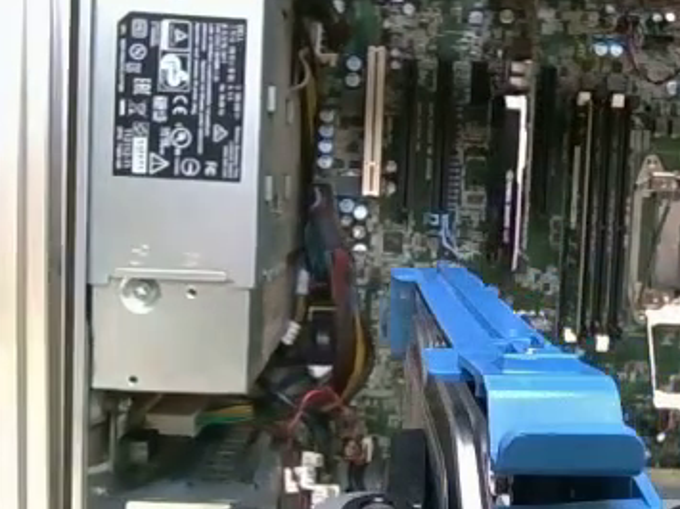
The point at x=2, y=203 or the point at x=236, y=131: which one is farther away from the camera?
The point at x=2, y=203 is the farther one.
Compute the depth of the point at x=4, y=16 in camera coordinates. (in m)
Maybe 0.474 m.
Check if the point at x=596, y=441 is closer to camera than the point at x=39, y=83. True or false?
True
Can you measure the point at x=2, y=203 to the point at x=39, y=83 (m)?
I get 0.078 m.
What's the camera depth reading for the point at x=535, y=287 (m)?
0.444 m from the camera.
